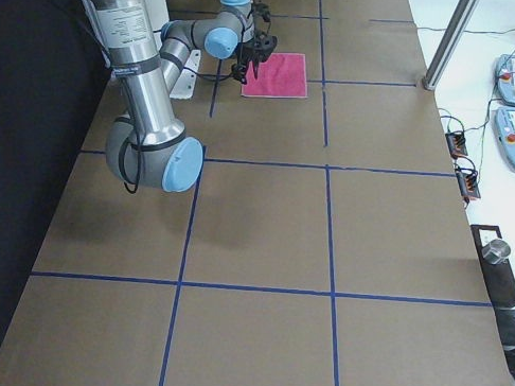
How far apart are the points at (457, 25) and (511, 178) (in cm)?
55.3
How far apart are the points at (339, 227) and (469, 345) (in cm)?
41.5
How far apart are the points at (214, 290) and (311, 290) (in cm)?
25.0
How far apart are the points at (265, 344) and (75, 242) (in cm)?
58.7
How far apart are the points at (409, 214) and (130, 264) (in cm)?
80.2
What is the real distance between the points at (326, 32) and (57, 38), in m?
1.02
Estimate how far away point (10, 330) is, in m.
0.96
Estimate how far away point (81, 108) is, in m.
1.47
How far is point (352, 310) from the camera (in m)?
0.98
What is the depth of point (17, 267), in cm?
114.5
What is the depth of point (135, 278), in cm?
103.1
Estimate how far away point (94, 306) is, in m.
0.98
